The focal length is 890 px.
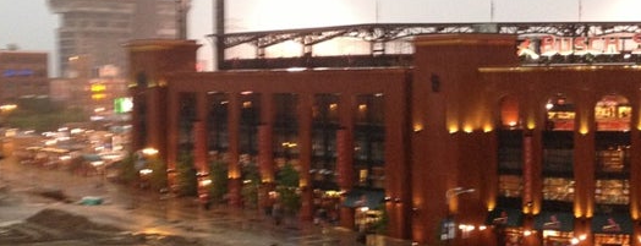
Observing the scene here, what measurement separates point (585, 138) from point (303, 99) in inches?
847

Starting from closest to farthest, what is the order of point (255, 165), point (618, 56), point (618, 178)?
point (618, 178), point (618, 56), point (255, 165)

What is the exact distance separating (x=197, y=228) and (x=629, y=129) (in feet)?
89.4

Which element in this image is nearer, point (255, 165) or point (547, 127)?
point (547, 127)

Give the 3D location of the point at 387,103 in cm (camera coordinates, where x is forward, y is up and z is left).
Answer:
(5329, 116, -395)

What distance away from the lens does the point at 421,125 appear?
5083 centimetres

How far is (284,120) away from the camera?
62743 mm

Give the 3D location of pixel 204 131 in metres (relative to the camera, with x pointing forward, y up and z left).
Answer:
(70.29, -0.67, 9.12)

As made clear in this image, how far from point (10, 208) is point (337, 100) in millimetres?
29627

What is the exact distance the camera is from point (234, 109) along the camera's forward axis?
67.2m

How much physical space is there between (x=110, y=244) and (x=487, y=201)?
22347 millimetres

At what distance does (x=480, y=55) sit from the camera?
1918 inches

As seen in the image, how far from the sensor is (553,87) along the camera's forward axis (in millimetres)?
45442

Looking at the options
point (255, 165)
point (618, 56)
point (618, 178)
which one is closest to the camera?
point (618, 178)

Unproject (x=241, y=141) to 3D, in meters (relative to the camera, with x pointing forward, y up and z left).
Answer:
(66.70, -1.37, 5.90)

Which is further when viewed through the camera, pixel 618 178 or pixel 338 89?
pixel 338 89

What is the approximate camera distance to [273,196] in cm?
6287

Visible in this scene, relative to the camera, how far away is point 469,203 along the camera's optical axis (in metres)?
48.0

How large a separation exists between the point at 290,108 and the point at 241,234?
11788mm

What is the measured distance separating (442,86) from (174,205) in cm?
2731

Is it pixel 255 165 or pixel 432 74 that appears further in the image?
pixel 255 165

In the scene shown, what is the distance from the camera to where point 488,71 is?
4815cm

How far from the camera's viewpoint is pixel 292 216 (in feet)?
198
